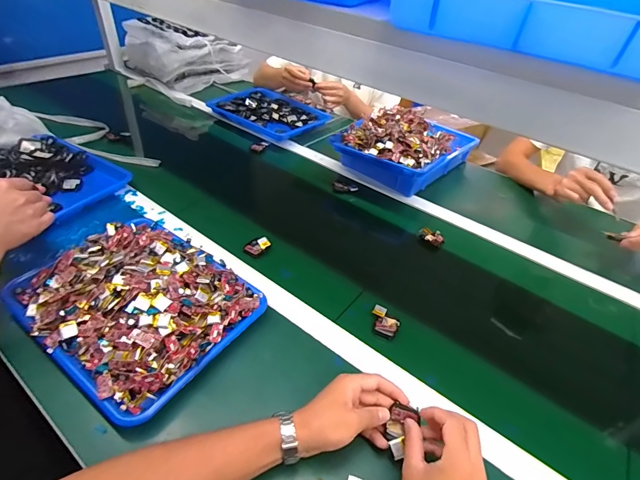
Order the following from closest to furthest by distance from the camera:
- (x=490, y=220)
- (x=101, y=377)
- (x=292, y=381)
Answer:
(x=101, y=377), (x=292, y=381), (x=490, y=220)

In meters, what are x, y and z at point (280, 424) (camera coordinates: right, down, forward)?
(-0.043, 0.200, 0.392)

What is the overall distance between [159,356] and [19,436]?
28.5 cm

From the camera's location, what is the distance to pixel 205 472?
0.35 meters

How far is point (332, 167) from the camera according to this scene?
94.8 cm

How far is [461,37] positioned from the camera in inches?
10.41

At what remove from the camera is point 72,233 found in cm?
65.4

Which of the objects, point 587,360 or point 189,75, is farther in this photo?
point 189,75

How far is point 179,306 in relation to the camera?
1.617ft

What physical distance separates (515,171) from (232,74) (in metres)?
1.00

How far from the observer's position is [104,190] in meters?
0.74

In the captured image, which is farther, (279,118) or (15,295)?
(279,118)

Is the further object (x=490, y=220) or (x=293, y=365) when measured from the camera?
(x=490, y=220)

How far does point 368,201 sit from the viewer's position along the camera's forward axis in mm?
860

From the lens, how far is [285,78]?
1.08 m

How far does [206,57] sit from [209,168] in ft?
1.82

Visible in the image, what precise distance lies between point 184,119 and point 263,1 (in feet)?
3.29

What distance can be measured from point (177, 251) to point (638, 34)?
1.854ft

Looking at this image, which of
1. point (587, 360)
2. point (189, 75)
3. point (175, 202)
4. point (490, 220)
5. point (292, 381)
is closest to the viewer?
point (292, 381)

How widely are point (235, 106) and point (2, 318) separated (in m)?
0.78

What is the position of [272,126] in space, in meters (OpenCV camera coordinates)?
(-0.136, -0.321, 1.021)

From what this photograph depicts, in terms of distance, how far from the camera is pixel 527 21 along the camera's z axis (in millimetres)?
237

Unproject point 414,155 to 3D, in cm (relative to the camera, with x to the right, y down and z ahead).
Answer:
(20.5, -18.3, 78.2)
